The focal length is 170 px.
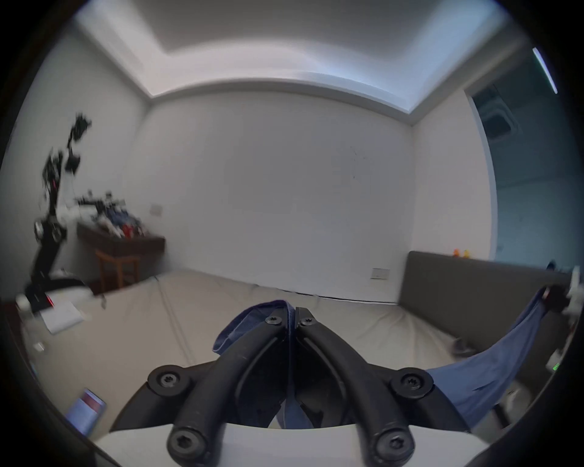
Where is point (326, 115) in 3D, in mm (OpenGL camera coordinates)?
(333, 1146, -1392)

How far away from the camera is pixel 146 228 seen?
1296 mm

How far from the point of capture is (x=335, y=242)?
1.390 m

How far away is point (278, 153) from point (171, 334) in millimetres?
1454

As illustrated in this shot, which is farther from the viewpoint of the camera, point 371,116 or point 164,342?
point 371,116

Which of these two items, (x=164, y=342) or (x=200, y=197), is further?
(x=200, y=197)

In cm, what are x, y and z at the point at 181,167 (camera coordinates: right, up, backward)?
(-107.7, 64.5, -138.0)

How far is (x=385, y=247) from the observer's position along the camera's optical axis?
1389 millimetres

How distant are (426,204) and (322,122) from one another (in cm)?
121.2

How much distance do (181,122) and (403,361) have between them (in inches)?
103.08

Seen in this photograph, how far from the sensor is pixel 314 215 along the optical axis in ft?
4.558

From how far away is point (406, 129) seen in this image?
1.395 metres

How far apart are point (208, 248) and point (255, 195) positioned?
61.3 centimetres

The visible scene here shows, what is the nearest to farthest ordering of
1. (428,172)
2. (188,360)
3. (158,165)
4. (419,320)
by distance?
(188,360)
(419,320)
(428,172)
(158,165)

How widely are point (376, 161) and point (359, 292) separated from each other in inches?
47.19

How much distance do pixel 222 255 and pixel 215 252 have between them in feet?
0.244

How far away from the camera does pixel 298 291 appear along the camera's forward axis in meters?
1.386

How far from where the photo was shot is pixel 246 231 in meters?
1.387

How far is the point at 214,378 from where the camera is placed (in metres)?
0.043

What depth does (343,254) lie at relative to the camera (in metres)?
1.390

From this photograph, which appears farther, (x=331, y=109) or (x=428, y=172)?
(x=331, y=109)

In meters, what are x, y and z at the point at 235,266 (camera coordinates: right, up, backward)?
(-0.474, -0.271, -1.389)

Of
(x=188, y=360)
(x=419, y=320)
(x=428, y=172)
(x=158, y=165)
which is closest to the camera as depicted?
(x=188, y=360)
